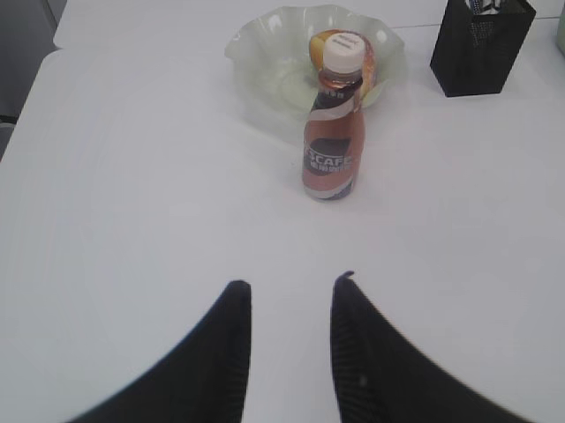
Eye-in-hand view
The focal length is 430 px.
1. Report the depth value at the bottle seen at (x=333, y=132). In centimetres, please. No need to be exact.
38 cm
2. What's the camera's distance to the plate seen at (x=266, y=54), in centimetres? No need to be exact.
58 cm
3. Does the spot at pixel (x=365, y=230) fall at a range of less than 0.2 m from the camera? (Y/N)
N
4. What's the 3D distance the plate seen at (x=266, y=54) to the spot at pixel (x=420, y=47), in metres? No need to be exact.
0.23 m
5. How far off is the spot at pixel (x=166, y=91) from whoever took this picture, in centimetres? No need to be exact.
57 cm
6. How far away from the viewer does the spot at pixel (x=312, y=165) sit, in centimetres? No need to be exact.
42 cm
